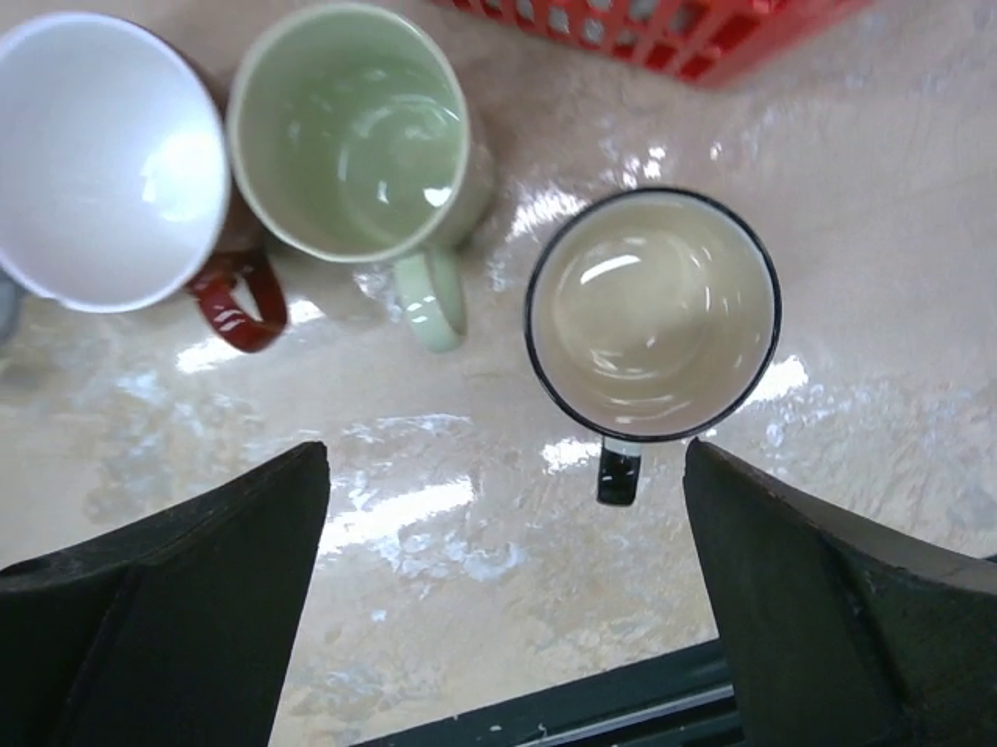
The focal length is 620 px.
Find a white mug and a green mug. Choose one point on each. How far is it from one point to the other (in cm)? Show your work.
White mug: at (656, 307), depth ≈ 29.6 cm
Green mug: at (362, 162), depth ≈ 29.9 cm
Offset in the image plane ≈ 16.0 cm
Depth offset = 29.9 - 29.6 = 0.3 cm
Straight-line distance = √(offset in the image plane² + depth offset²) = √(16.0² + 0.3²) = 16.0 cm
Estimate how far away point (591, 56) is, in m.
0.281
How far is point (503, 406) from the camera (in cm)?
31.4
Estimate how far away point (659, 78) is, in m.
0.279
